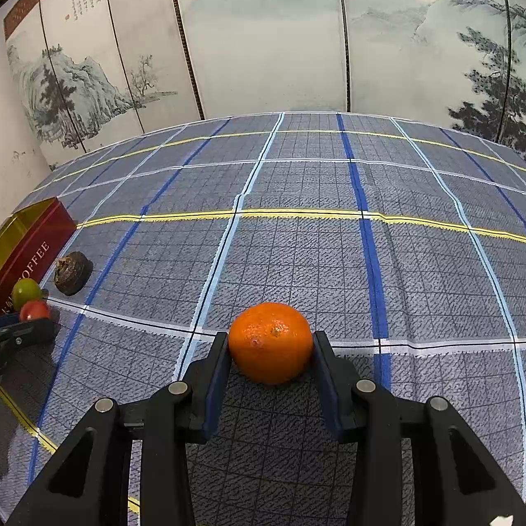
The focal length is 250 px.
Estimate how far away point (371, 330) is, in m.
0.126
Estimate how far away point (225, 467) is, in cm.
9.0
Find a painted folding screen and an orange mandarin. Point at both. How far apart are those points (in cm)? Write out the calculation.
Painted folding screen: pixel (270, 56), depth ≈ 54.7 cm
Orange mandarin: pixel (270, 345), depth ≈ 9.9 cm
Difference across the image ≈ 67.9 cm
Depth difference = 54.7 - 9.9 = 44.8 cm
Straight-line distance = sqrt(difference across the image^2 + depth difference^2) = sqrt(67.9^2 + 44.8^2) = 81.3 cm
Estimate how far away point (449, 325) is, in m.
0.118
